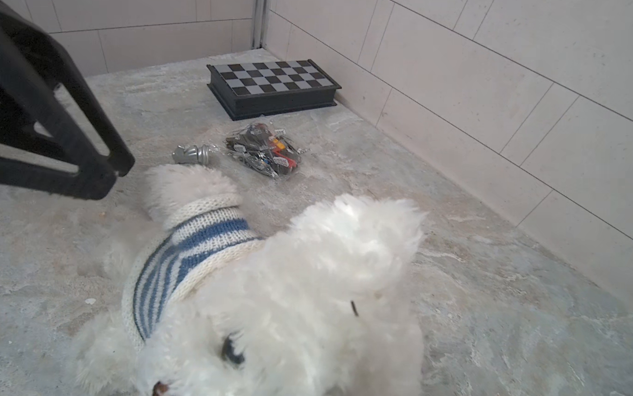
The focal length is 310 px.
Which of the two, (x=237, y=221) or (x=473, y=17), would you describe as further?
(x=473, y=17)

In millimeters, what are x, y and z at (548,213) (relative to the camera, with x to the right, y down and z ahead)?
(388, 28, 551)

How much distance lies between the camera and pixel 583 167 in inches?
19.80

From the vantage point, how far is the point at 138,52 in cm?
67.2

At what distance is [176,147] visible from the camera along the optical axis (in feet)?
1.599

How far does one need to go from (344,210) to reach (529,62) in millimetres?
528

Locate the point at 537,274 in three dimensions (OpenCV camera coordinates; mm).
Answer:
(337, 113, 494)

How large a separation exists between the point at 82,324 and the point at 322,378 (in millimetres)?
317

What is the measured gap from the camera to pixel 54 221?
35.0 centimetres

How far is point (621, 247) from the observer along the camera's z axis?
19.68 inches

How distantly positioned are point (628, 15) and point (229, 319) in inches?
22.87

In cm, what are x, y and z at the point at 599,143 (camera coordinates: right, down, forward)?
(40.4, -7.0, 48.3)

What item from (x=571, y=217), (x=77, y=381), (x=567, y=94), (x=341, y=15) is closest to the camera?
(x=77, y=381)

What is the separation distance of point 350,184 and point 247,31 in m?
0.543

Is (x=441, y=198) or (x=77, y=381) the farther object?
(x=441, y=198)

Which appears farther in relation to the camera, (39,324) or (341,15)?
(341,15)

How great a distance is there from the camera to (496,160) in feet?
1.902

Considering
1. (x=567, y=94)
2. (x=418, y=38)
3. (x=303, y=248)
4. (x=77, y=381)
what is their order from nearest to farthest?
(x=303, y=248)
(x=77, y=381)
(x=567, y=94)
(x=418, y=38)

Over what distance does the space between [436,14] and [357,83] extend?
0.192m

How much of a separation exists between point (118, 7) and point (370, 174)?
1.857ft

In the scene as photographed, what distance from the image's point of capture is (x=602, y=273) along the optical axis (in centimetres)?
52.2

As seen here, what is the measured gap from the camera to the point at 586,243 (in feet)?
1.729

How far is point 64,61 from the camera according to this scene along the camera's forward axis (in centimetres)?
18.2
